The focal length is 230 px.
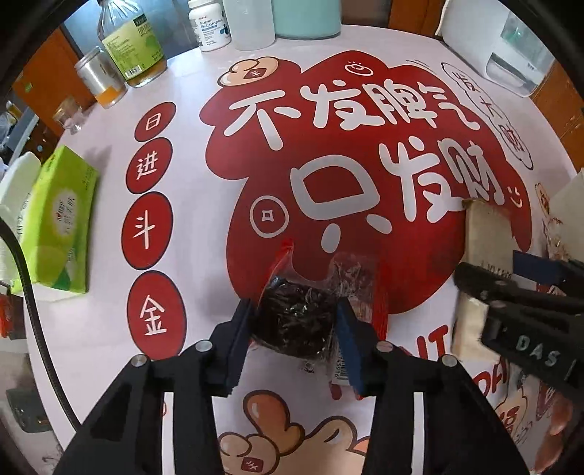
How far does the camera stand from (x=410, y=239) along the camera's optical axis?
13.6 centimetres

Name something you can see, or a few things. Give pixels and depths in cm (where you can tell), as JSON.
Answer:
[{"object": "green tissue pack", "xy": [58, 219]}, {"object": "white appliance", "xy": [511, 55]}, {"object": "cracker packet", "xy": [485, 234]}, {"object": "printed red-and-white tablecloth", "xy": [204, 227], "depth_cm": 14.6}]

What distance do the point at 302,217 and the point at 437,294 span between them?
10.6cm

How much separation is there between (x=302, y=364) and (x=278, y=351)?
23 mm

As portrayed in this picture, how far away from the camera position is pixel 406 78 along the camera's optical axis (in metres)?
0.188

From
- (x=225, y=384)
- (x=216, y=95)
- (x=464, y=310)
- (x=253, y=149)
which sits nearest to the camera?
(x=225, y=384)

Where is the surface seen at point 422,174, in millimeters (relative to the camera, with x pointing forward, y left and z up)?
(149, -104, 58)

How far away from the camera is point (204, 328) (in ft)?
0.420

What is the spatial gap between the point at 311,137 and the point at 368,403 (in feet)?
0.638

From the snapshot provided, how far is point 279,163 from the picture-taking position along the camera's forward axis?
156 mm

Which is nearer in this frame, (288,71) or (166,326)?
(166,326)

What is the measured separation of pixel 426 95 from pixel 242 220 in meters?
0.248

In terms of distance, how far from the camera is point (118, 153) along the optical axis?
178 millimetres

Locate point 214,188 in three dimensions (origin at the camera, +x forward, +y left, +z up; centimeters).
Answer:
(15.4, 5.6, 4.3)

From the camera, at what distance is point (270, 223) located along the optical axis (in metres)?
0.144

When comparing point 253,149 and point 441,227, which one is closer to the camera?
point 441,227

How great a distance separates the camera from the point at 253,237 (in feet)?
0.466

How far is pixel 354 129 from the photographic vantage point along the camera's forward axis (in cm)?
16.3
